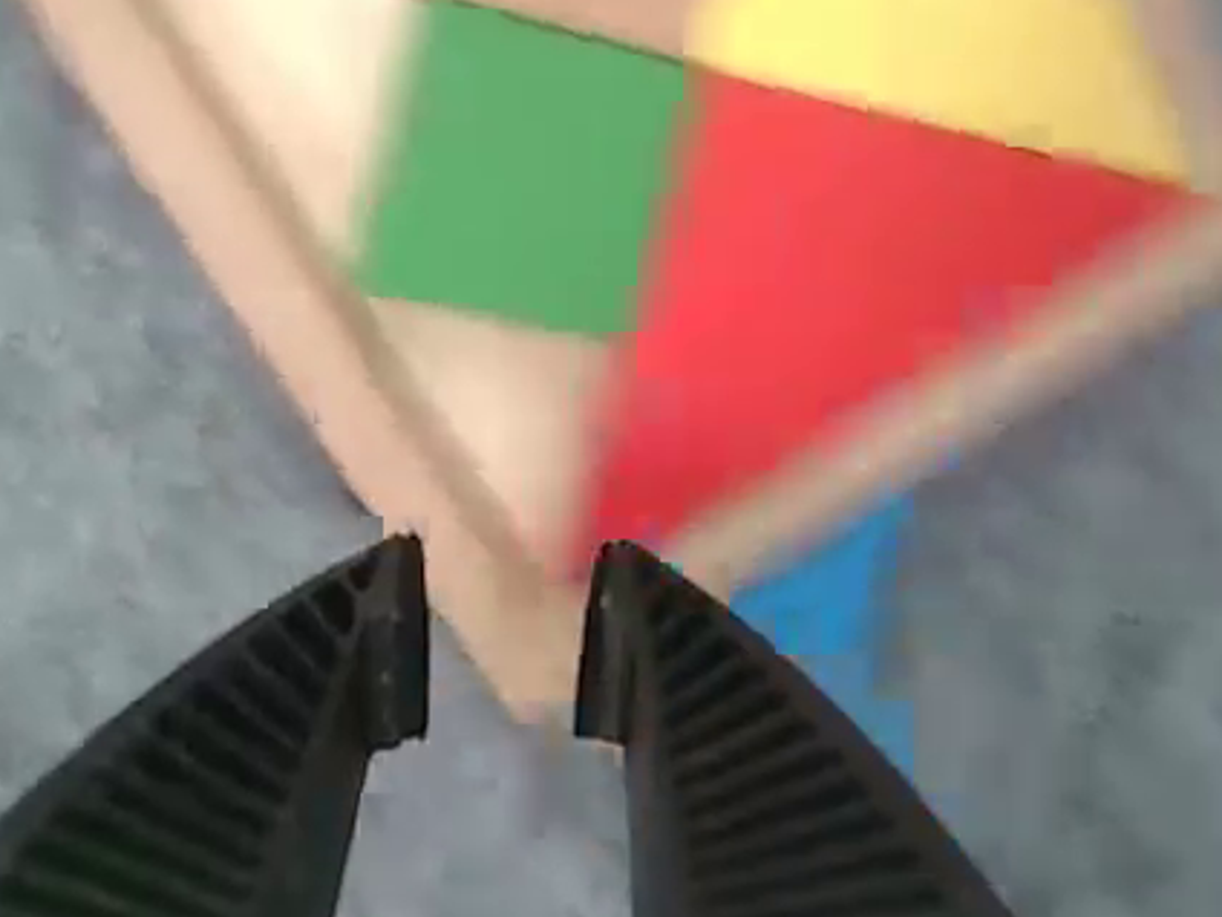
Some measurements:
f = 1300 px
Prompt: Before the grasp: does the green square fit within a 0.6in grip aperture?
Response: no

